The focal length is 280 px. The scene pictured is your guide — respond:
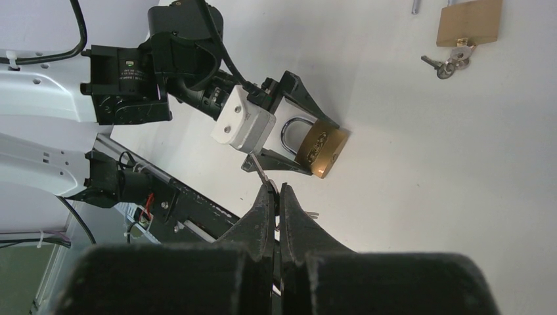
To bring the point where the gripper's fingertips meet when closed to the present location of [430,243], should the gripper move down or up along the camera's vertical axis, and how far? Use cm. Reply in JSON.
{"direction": "down", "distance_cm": 7.5}

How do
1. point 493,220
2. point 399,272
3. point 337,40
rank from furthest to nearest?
1. point 337,40
2. point 493,220
3. point 399,272

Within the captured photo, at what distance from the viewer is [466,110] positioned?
1.010 feet

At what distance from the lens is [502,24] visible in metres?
0.304

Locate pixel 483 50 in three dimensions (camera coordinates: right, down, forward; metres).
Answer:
(0.224, -0.118, 0.309)

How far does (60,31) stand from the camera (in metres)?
0.645

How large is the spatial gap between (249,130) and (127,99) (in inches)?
5.90

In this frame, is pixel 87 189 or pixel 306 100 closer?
pixel 306 100

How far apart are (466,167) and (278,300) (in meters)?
0.307

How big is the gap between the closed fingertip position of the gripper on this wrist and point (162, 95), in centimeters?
21.9

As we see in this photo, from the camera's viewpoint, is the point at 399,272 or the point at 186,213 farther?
the point at 186,213

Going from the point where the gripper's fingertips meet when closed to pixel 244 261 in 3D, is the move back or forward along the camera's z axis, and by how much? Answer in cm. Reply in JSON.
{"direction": "back", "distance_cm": 11.5}

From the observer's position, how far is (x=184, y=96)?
0.325 meters

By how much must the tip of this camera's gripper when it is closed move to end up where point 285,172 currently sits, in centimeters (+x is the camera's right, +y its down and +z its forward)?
(0.8, 0.6, 27.1)

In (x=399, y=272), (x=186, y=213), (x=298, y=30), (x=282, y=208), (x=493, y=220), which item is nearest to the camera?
(x=399, y=272)

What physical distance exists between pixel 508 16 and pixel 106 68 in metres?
0.429

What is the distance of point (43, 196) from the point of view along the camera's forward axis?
27.76 inches

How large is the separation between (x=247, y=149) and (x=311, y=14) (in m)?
0.309

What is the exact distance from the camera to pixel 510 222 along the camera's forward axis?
270 mm

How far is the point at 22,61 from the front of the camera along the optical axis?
265mm

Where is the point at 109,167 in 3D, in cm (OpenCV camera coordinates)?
(-30.5, 1.8, 50.0)

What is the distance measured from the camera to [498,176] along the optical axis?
0.924ft

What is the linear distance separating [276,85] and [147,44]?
0.465 ft

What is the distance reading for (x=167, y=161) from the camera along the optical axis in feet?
1.905

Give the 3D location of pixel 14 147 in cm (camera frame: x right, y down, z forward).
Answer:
(-37.4, -1.5, 39.4)

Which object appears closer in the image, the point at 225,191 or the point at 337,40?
the point at 337,40

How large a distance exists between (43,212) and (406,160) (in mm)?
857
